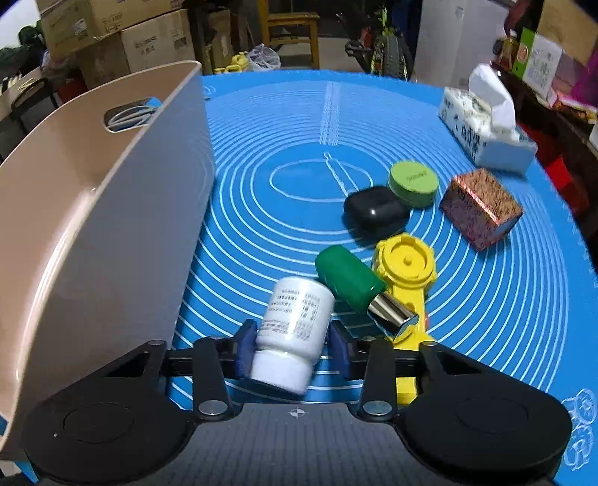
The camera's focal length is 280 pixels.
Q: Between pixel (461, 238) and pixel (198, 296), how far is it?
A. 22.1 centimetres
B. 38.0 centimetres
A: A.
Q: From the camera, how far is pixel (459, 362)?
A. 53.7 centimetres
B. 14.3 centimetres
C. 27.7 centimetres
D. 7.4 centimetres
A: D.
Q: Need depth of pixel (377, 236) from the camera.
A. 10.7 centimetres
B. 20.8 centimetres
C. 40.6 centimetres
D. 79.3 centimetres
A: B.
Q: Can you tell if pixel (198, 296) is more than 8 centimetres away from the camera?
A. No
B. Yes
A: B.
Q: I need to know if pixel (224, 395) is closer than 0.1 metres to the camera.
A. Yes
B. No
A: A.
